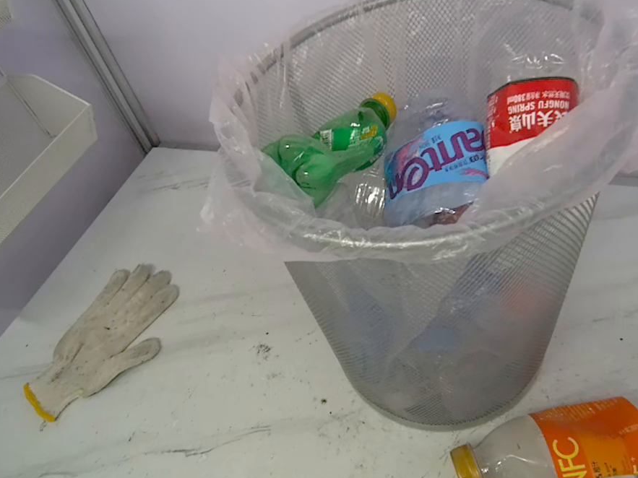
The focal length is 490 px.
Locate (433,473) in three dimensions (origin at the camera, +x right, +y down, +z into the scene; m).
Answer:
(0.102, 0.197, 0.430)

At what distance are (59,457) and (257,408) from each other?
0.779 feet

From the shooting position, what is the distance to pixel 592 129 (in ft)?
0.824

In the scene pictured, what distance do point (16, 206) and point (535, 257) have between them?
0.588 m

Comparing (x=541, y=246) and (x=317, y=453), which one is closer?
(x=541, y=246)

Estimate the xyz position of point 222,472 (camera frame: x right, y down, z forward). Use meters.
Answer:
(-0.098, 0.220, 0.476)

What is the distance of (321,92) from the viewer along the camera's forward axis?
42.6 centimetres

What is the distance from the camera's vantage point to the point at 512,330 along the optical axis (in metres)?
0.336

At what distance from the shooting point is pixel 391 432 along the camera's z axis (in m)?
0.461

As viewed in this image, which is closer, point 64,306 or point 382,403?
point 382,403

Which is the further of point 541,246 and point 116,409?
point 116,409

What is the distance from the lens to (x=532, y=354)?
0.389 meters

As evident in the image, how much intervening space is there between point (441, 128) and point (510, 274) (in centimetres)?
13.9

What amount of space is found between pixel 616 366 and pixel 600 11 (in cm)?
30.4

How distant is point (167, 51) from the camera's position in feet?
2.550

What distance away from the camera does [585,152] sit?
0.806ft

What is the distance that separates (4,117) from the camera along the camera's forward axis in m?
0.679

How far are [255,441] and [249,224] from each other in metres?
0.295

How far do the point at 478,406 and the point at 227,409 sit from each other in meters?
0.263

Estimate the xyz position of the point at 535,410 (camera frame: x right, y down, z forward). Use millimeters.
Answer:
(198, 148, 445)

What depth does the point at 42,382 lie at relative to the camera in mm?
598

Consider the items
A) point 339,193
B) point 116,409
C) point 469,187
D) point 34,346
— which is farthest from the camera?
point 34,346

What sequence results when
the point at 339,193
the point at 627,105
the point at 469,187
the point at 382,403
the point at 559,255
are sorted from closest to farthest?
the point at 627,105
the point at 559,255
the point at 469,187
the point at 339,193
the point at 382,403
